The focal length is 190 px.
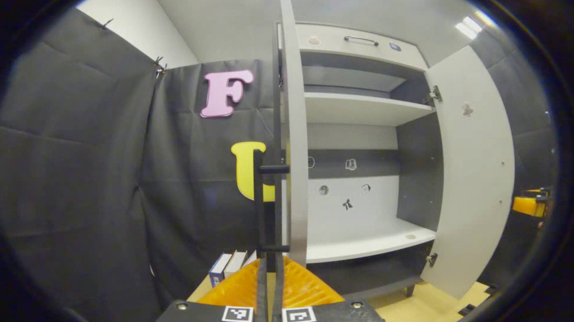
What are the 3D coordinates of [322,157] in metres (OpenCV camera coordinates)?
(0.144, -0.018, 0.762)

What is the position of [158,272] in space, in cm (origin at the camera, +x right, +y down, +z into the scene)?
(-73.4, 74.2, 72.8)

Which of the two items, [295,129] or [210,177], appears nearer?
[295,129]

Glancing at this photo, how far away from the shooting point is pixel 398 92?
73.1cm

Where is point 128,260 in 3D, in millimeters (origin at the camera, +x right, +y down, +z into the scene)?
(-809, 591, 588)

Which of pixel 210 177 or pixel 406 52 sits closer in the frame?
pixel 406 52

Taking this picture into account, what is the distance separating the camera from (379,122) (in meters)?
0.77

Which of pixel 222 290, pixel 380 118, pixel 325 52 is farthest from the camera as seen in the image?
pixel 380 118

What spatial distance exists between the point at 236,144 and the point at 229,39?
195.9 centimetres

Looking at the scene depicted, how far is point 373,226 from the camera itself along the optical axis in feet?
2.46

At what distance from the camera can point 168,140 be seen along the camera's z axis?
786mm

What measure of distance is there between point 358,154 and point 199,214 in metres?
0.80

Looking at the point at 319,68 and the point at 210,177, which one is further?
the point at 210,177

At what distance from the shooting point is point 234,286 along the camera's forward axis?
9.0cm

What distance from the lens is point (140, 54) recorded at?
2.526 ft

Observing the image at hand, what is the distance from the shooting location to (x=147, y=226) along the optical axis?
74.3 cm

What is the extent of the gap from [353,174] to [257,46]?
7.096ft

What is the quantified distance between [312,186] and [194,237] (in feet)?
2.14

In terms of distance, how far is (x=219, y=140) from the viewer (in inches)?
33.50

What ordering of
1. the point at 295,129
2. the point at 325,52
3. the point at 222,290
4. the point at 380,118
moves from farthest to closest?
the point at 380,118 > the point at 325,52 > the point at 295,129 > the point at 222,290

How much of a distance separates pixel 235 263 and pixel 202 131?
2.198 ft

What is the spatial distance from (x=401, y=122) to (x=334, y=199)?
499 mm

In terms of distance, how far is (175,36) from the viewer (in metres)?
1.57
